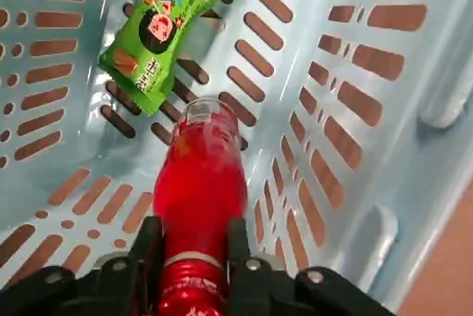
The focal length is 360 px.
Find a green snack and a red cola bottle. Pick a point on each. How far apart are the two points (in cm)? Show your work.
Green snack: pixel (168, 18), depth ≈ 24.3 cm
Red cola bottle: pixel (197, 190), depth ≈ 16.2 cm
Offset in the image plane ≈ 10.1 cm
Depth offset = 24.3 - 16.2 = 8.1 cm
Distance = sqrt(offset in the image plane^2 + depth offset^2) = sqrt(10.1^2 + 8.1^2) = 12.9 cm
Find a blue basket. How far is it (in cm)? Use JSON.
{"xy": [2, 6], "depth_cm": 19.1}
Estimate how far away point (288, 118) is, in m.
0.277
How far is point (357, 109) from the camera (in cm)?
15.8
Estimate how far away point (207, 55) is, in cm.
28.5
